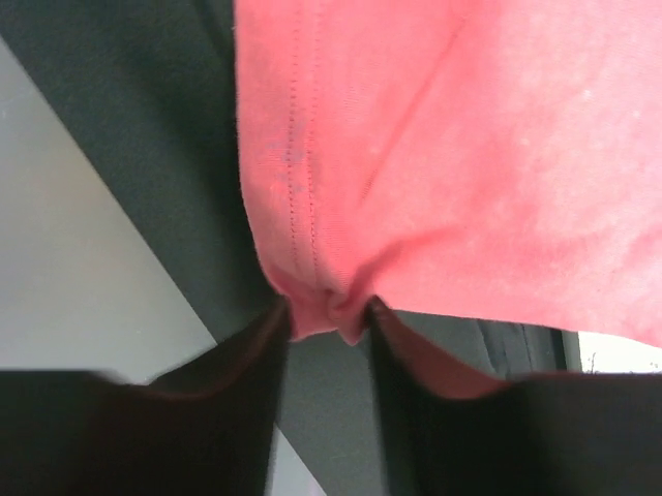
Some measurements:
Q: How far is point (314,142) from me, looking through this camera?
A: 12.1 centimetres.
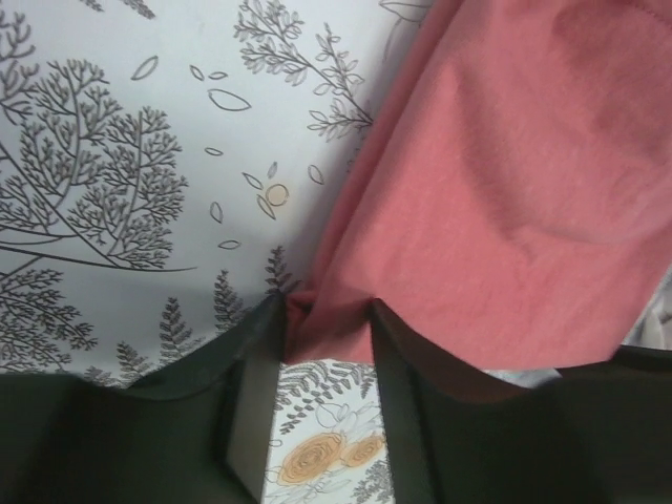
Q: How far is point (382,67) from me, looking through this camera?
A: 12.3 centimetres.
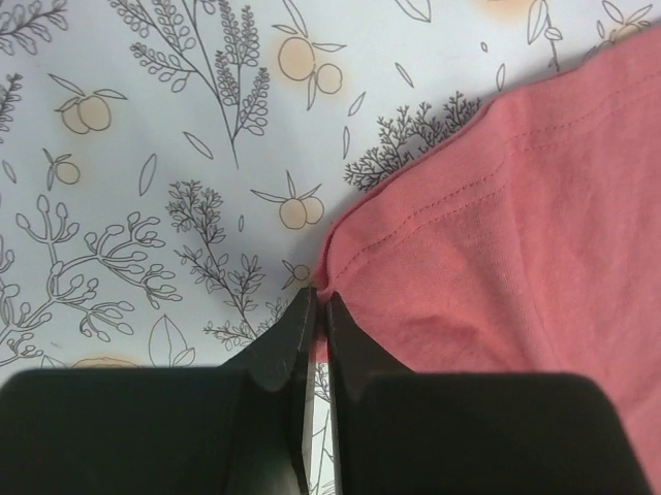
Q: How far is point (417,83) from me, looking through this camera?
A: 12.4 centimetres.
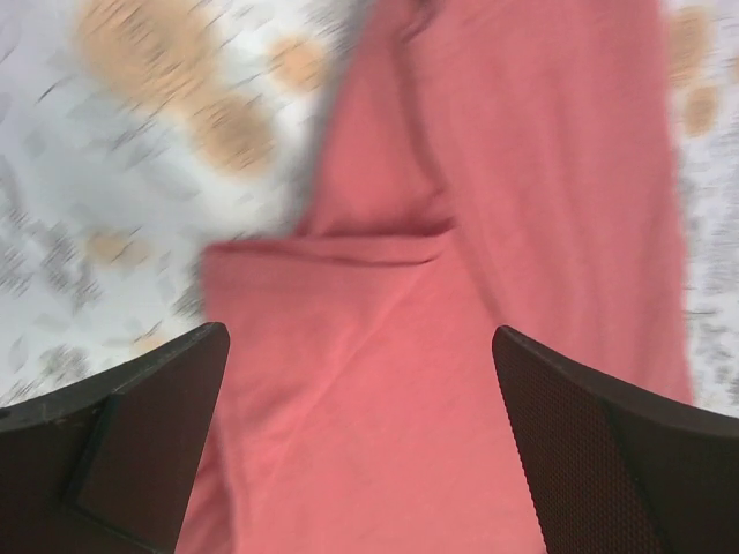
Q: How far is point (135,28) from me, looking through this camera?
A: 15.8 centimetres.
